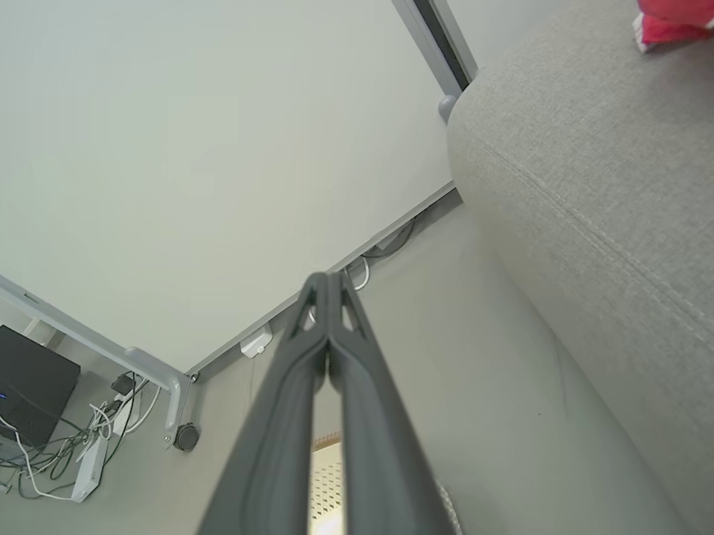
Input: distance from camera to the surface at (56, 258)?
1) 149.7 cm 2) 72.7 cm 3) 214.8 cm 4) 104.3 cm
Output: 2
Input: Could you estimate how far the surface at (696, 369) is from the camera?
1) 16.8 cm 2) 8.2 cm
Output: 1
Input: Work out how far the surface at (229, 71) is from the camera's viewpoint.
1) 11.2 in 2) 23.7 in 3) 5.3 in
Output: 2
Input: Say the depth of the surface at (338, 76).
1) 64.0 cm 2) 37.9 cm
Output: 1
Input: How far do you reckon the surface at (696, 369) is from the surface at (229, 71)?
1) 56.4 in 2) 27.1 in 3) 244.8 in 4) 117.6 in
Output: 2
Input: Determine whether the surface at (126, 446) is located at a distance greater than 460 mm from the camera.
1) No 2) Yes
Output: 2
